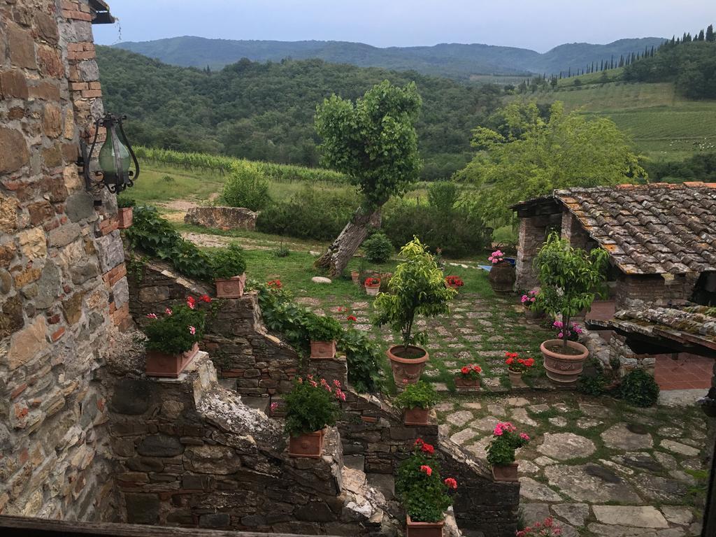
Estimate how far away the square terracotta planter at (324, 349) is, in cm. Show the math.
Opposite edges: (310, 349), (336, 349)
Physical size ~ 28.6 cm
Size in pixels = 336 - 310 = 26 px
Focal length ~ 530 px
Depth = focal length * physical size / size in pixels = 530 * 28.6 / 26 = 583.0 cm
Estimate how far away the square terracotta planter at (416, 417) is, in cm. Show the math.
Opposite edges: (403, 416), (429, 416)
Physical size ~ 28.0 cm
Size in pixels = 429 - 403 = 26 px
Depth = focal length * physical size / size in pixels = 530 * 28.0 / 26 = 570.8 cm
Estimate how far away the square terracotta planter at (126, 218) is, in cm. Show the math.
Opposite edges: (125, 207), (125, 229)
Physical size ~ 19.2 cm
Size in pixels = 229 - 207 = 22 px
Depth = focal length * physical size / size in pixels = 530 * 19.2 / 22 = 462.5 cm
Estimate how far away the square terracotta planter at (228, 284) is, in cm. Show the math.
Opposite edges: (214, 284), (245, 284)
Physical size ~ 33.1 cm
Size in pixels = 245 - 214 = 31 px
Depth = focal length * physical size / size in pixels = 530 * 33.1 / 31 = 565.9 cm
